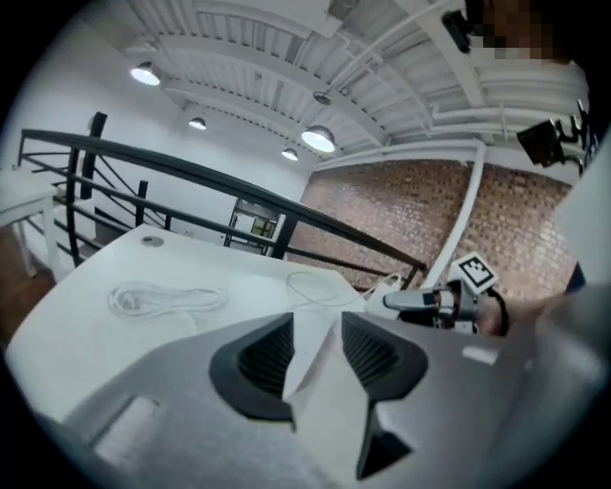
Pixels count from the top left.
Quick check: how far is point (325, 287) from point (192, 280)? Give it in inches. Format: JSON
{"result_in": 16.1}
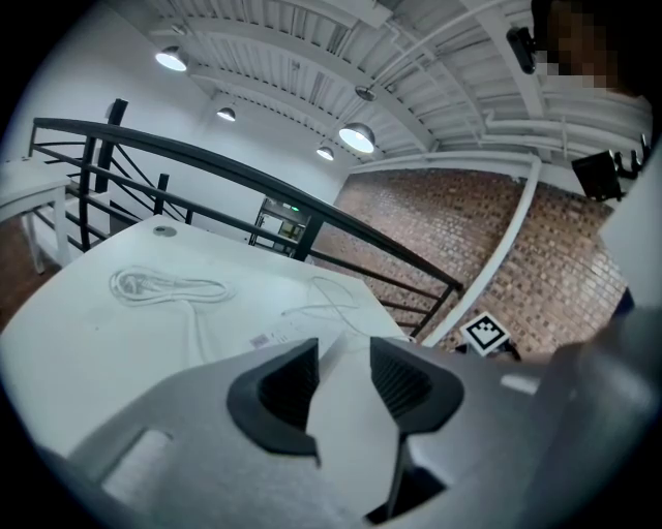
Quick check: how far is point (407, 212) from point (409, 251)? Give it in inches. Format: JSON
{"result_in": 69.6}
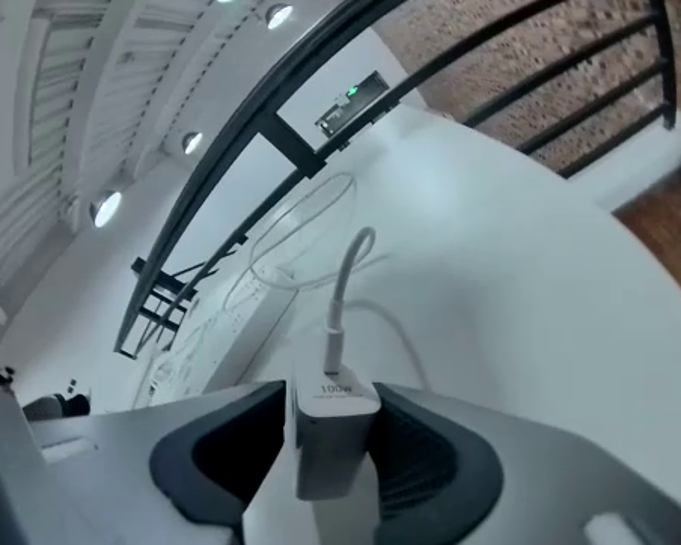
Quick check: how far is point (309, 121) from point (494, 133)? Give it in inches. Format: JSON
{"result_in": 152.1}
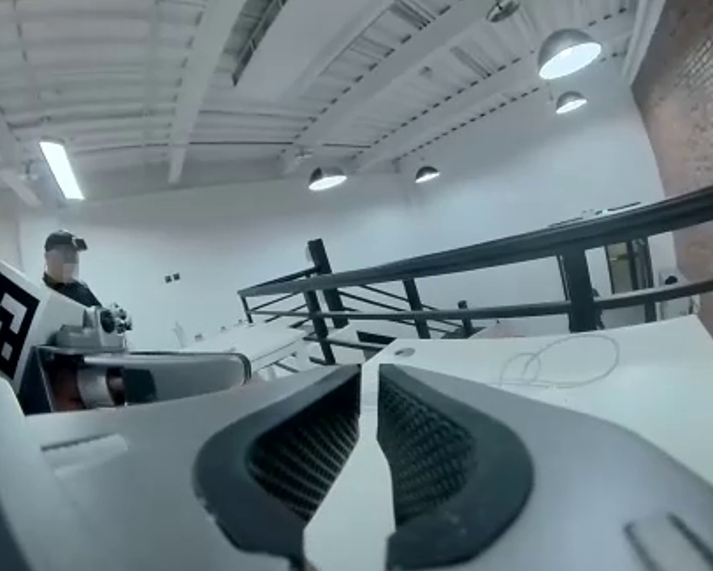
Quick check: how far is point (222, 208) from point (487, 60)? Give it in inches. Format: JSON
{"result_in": 176.9}
